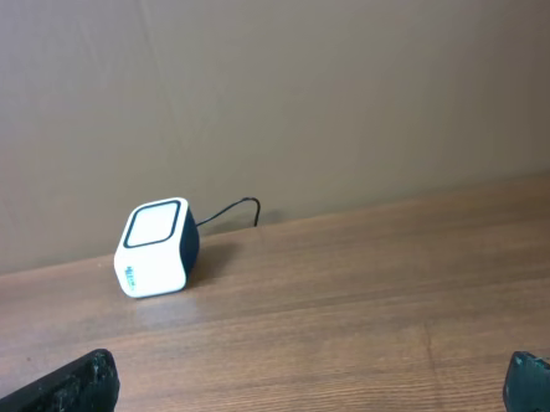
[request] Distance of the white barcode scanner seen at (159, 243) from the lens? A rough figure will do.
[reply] About 509 millimeters
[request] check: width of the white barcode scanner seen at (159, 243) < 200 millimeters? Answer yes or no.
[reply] Yes
